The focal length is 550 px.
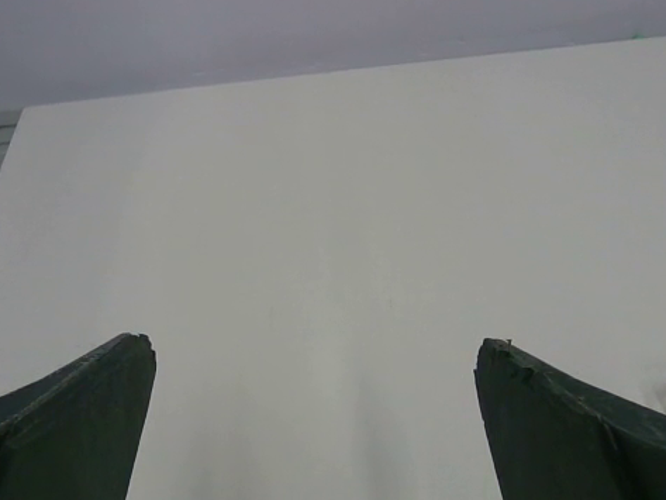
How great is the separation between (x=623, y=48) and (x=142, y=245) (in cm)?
51.3

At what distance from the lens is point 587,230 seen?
0.431 metres

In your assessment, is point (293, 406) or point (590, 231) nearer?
point (293, 406)

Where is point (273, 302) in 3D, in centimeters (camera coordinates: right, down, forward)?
(-4.4, 3.9, 40.6)

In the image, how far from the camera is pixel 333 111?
542mm

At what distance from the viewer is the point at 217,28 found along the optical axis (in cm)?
55.0

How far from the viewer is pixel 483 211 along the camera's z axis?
44.9cm

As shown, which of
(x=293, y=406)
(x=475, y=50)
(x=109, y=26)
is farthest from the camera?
(x=475, y=50)

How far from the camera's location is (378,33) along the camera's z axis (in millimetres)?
569

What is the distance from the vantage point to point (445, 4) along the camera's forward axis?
553 millimetres

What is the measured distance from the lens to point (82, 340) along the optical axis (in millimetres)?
395

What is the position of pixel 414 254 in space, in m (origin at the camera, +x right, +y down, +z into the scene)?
(0.062, 0.004, 0.426)

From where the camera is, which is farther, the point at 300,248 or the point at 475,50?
the point at 475,50

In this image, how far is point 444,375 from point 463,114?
0.891ft

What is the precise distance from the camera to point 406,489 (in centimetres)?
31.6

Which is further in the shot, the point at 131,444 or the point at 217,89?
the point at 217,89

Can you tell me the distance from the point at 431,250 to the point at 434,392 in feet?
0.390

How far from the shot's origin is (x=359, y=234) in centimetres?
44.2

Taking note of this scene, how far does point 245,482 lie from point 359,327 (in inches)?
5.05

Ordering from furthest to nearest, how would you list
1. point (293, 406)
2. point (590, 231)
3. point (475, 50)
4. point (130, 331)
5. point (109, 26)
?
point (475, 50), point (109, 26), point (590, 231), point (130, 331), point (293, 406)

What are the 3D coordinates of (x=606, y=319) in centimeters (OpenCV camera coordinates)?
(18.8, 4.8, 37.9)

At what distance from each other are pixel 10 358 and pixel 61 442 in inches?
13.73

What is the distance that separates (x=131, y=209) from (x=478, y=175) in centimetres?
29.8
